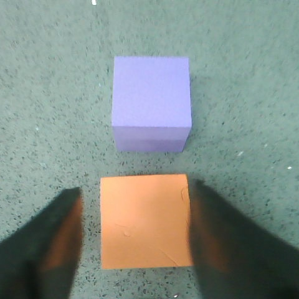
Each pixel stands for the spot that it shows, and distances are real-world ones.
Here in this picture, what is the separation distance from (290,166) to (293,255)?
231mm

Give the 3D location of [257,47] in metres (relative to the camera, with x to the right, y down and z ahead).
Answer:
(0.115, -0.109, 0.328)

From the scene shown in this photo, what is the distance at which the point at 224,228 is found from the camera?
92mm

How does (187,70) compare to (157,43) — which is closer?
(187,70)

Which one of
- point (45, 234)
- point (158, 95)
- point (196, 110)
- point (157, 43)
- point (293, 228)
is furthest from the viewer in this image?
point (157, 43)

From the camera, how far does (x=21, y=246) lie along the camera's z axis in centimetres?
7.6

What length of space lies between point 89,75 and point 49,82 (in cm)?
4.2

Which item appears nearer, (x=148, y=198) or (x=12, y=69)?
(x=148, y=198)

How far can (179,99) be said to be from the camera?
0.779 feet

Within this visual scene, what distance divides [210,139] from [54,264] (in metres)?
0.228

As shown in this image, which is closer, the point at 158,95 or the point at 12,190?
the point at 158,95

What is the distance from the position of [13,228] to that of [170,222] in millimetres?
142

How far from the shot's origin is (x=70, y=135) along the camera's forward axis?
29.1cm

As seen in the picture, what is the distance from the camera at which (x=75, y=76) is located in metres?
0.313

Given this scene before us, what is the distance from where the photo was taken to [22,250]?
0.075m

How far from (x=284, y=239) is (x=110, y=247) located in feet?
0.496

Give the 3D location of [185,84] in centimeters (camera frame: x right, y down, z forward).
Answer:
(2.8, -5.1, 24.1)

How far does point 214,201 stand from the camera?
0.105 meters

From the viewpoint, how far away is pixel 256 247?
3.12 inches

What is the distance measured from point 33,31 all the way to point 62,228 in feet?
0.991

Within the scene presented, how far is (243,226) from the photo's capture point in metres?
0.090

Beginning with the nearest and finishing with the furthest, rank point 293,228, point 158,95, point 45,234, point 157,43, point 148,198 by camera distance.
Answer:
1. point 45,234
2. point 148,198
3. point 158,95
4. point 293,228
5. point 157,43

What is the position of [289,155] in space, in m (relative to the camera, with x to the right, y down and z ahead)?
(0.128, 0.006, 0.290)
